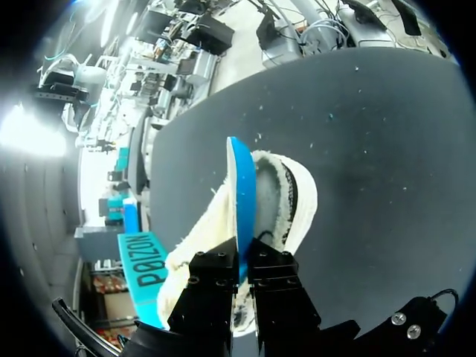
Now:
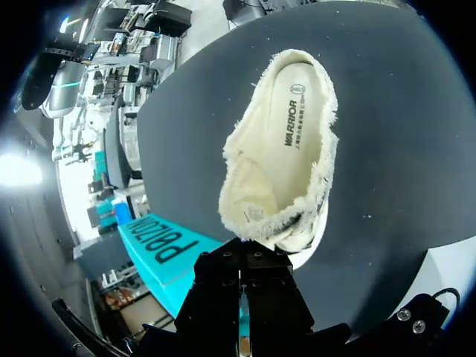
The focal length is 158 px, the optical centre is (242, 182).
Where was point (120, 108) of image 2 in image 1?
[147, 118]
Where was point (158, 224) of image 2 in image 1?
[151, 246]
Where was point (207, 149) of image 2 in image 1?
[194, 209]
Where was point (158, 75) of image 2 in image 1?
[192, 90]
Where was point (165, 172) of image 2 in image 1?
[165, 207]
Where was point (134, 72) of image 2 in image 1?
[171, 81]
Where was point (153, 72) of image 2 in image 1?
[189, 86]
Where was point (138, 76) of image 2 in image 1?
[175, 86]
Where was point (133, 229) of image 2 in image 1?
[129, 243]
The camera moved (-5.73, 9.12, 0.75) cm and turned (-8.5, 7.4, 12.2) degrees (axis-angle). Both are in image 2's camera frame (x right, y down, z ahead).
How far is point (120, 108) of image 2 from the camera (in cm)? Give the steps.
In image 1: (147, 118)
Lens distortion: too large to triangulate
Depth ≈ 80.3 cm
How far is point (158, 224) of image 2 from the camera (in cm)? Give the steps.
In image 1: (151, 246)
Lens distortion: too large to triangulate
Depth ≈ 42.0 cm
